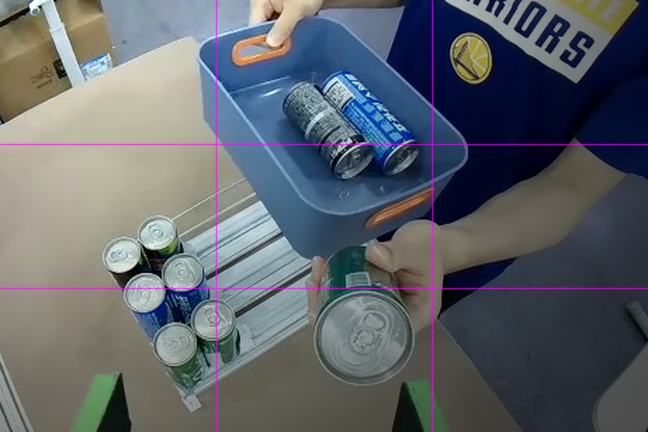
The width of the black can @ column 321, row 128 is 4.6 cm.
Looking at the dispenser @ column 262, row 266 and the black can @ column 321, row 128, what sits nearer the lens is the black can.
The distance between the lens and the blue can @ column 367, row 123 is 53.1 cm.
